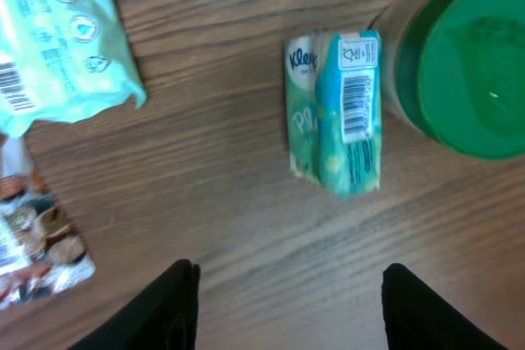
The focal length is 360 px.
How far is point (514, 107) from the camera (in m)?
0.130
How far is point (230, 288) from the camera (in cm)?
24.1
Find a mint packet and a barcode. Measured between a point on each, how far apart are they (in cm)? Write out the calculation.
Mint packet: pixel (331, 60), depth ≈ 15.4 cm
Barcode: pixel (2, 73), depth ≈ 17.0 cm
Offset in the image plane ≈ 15.5 cm
Depth offset = 17.0 − 15.4 = 1.6 cm
Total distance = √(offset in the image plane² + depth offset²) = √(15.5² + 1.6²) = 15.6 cm
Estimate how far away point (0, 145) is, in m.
0.189
